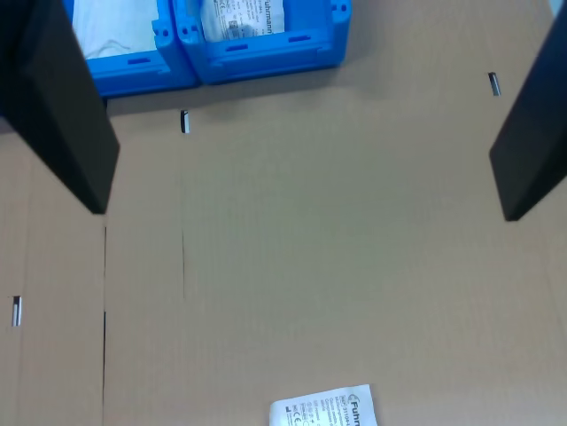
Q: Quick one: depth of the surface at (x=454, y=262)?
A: Around 489 mm.
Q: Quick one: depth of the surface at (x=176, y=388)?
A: Around 464 mm.
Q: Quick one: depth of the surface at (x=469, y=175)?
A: Around 518 mm.
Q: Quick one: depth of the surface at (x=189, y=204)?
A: Around 523 mm.
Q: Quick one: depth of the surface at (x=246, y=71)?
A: Around 544 mm.
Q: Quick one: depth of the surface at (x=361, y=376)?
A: Around 459 mm.
